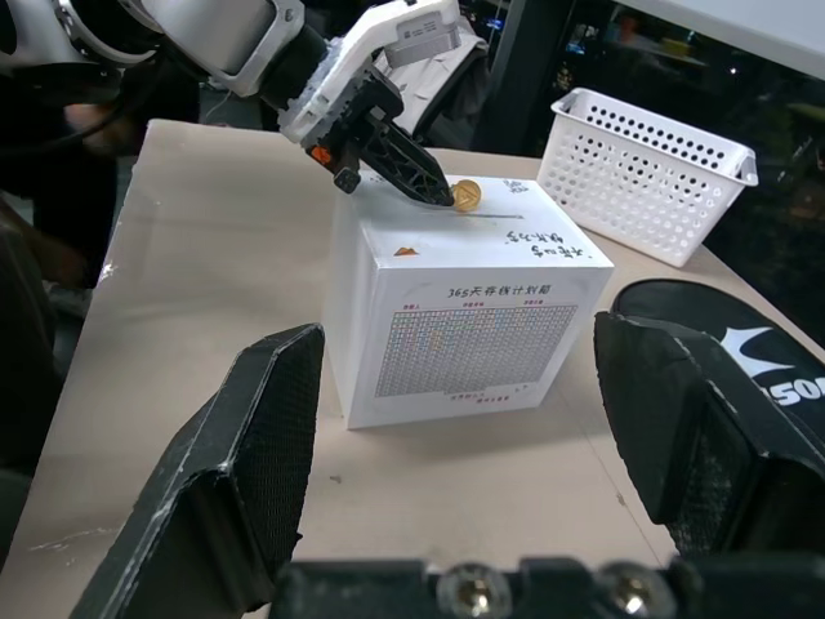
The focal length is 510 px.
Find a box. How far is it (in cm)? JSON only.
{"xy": [456, 312], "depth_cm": 31.5}
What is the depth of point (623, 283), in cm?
57.1
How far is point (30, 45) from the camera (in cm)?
29.6
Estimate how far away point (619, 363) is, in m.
0.091
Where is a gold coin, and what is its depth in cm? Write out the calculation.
Position in the image: (465, 190)
Edges: (467, 179), (467, 212)
Apparent size = 212 - 179 = 33 px
Real size ≈ 2.2 cm
Distance from the camera = focal length · real size / apparent size = 510 · 2.2 / 33 = 34.0 cm
